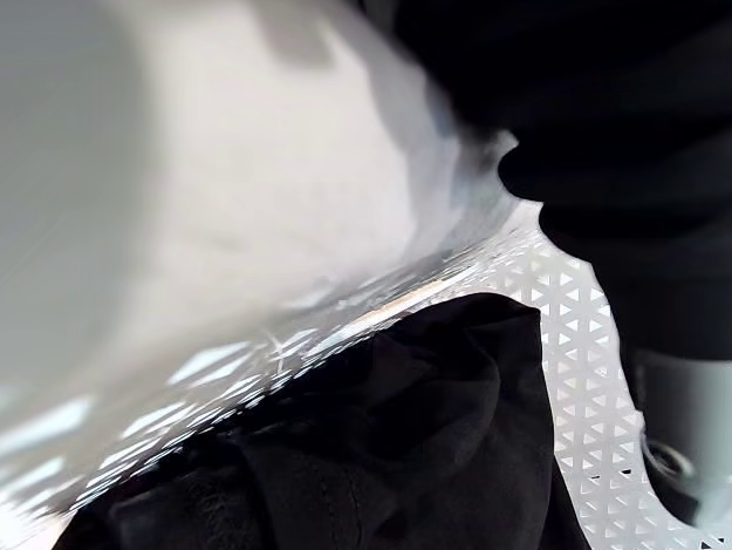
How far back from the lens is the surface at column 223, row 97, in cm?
3.5 cm
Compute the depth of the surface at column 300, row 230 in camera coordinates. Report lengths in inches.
2.1 in
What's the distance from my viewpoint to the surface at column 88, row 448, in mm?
67 mm
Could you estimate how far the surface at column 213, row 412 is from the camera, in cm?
9.5 cm
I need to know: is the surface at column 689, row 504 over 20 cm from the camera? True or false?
false
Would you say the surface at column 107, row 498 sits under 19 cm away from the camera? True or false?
true
